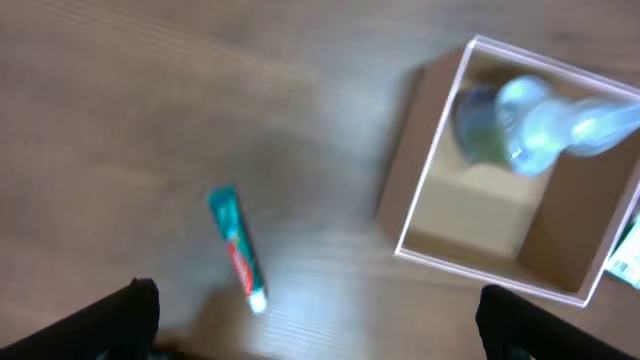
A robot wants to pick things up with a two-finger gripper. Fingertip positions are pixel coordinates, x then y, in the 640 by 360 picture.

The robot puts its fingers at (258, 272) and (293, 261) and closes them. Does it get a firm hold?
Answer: No

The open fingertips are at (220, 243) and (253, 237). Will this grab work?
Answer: Yes

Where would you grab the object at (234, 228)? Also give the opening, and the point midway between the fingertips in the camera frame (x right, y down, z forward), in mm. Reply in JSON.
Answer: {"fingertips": [[226, 260], [261, 251]], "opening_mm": 43, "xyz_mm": [-90, 87, 379]}

